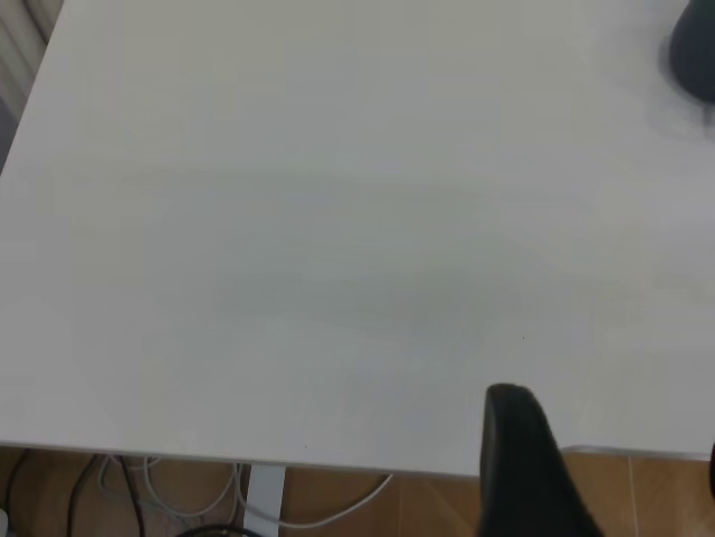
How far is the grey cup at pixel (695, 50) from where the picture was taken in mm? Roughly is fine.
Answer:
556 millimetres
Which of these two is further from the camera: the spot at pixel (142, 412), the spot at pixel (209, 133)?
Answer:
The spot at pixel (209, 133)
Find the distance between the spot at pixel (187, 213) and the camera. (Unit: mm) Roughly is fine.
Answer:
528 millimetres
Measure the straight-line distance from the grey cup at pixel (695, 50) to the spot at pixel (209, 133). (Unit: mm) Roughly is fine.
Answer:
398 millimetres
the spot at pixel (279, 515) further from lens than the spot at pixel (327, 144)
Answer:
Yes
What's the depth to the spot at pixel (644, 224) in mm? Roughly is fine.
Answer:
521 millimetres
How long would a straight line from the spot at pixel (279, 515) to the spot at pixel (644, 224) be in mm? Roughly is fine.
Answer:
842 millimetres
